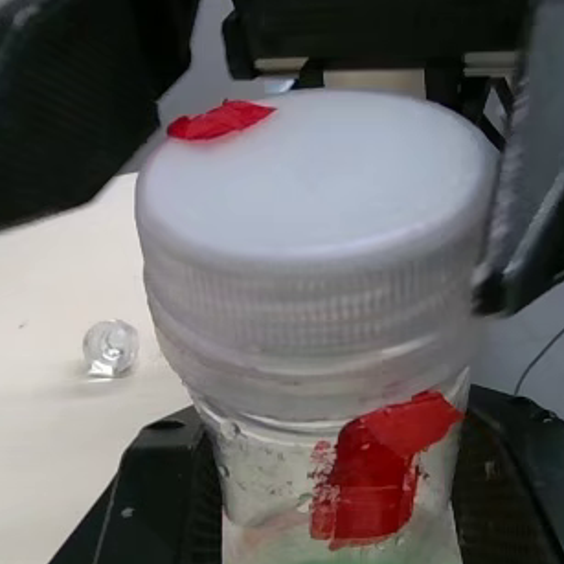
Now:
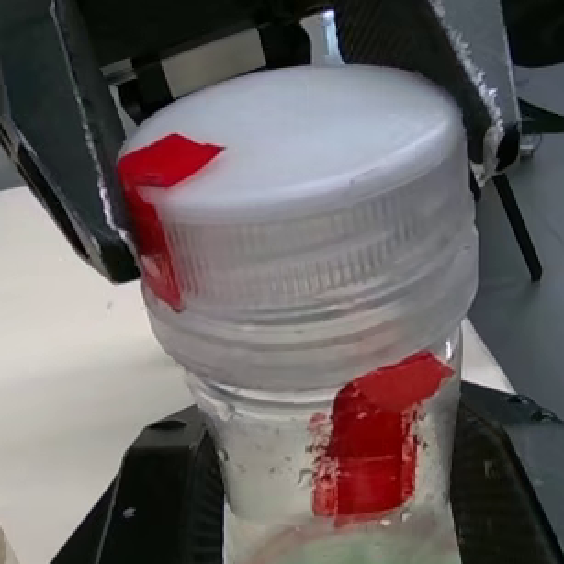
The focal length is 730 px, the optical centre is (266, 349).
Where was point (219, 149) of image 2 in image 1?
moved
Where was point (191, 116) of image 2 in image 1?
moved
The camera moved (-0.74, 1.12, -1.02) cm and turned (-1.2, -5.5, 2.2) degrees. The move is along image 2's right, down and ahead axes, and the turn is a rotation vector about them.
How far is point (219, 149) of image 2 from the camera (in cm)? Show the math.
Same point in image 1: it moved, so can't triangulate
Estimated depth ≈ 7.2 cm
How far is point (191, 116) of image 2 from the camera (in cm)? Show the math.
Same point in image 1: it moved, so can't triangulate
Estimated depth ≈ 7.8 cm
